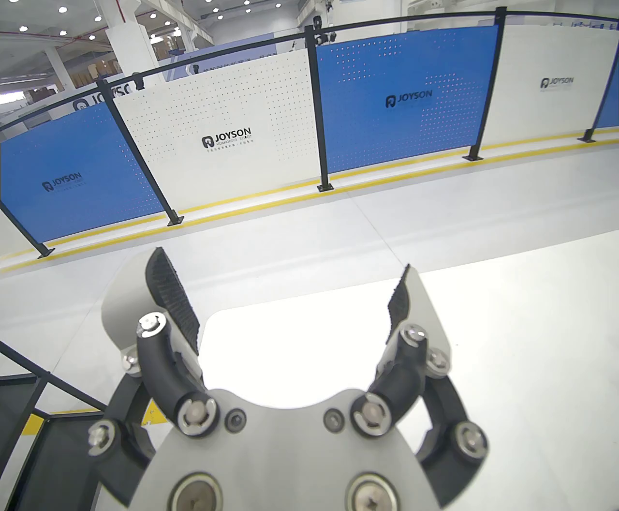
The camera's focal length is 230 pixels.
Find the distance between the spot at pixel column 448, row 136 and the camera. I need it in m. ~1.95 m
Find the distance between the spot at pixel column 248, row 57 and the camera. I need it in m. ~1.48 m
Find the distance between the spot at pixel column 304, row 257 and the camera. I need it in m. ~1.48 m
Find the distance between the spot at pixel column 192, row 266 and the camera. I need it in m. ~1.61 m
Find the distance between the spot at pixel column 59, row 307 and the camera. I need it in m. ~1.52 m
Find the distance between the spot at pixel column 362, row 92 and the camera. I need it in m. ~1.68 m
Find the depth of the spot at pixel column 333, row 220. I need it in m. ~1.71 m
